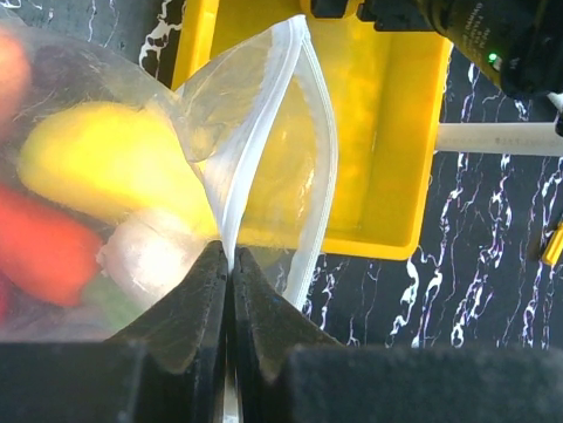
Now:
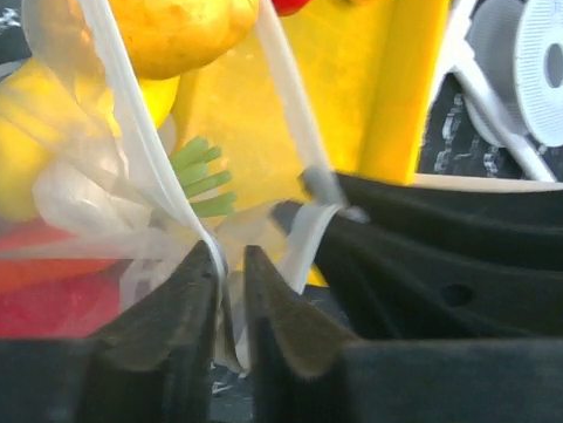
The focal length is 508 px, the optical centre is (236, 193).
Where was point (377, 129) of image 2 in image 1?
[395, 81]
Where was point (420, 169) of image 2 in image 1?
[444, 119]
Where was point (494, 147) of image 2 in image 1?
hidden
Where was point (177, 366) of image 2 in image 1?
on the gripper
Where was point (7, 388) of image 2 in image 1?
on the gripper
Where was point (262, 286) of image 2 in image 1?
on the gripper
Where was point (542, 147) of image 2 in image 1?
out of view
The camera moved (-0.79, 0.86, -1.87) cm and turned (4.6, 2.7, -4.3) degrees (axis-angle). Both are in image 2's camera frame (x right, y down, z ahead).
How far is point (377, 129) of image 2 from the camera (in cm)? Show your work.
In image 1: (395, 81)
Lens distortion: small
Corrected for the turn = (395, 81) rotated by (-4.6, -2.7, 4.3) degrees = (373, 135)
Parallax in y = 135 - 129 = 6 px, too small to triangulate
Depth by eye ≈ 51.5 cm
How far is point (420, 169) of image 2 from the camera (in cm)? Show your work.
In image 1: (444, 119)
Lens distortion: small
Corrected for the turn = (444, 119) rotated by (-4.6, -2.7, 4.3) degrees = (418, 176)
Parallax in y = 176 - 169 = 7 px, too small to triangulate
Depth by eye ≈ 58.7 cm
